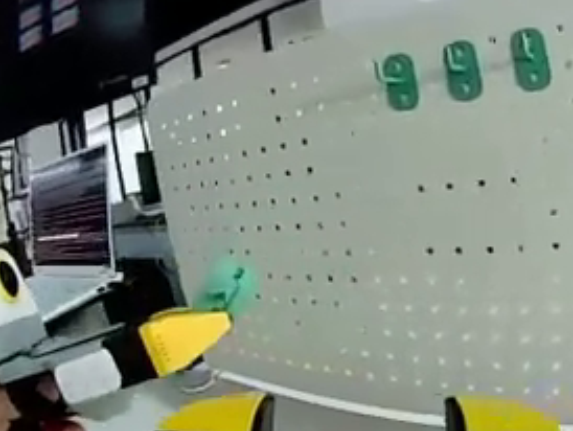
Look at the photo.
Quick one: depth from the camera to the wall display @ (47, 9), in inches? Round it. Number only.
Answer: 26
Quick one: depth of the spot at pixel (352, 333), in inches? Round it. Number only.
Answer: 16
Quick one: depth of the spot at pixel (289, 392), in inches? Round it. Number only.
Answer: 19
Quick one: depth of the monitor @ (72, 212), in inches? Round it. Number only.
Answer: 32
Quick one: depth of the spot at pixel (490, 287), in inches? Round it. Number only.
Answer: 12
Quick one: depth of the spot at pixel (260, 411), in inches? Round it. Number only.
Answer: 4
